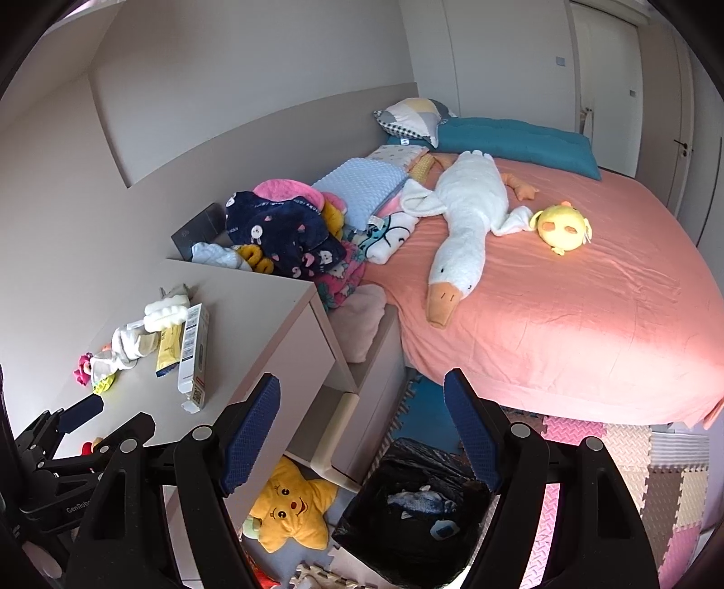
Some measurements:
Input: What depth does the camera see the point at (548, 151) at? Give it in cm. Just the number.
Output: 117.8
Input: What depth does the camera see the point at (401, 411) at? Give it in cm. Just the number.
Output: 97.4
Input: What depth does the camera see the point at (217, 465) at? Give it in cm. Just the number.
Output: 6.5
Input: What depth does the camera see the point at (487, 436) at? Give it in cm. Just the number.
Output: 7.4
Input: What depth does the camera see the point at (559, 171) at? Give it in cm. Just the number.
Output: 118.5
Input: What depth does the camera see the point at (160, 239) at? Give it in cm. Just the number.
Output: 55.9
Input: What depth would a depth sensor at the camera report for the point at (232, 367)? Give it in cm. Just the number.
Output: 30.3
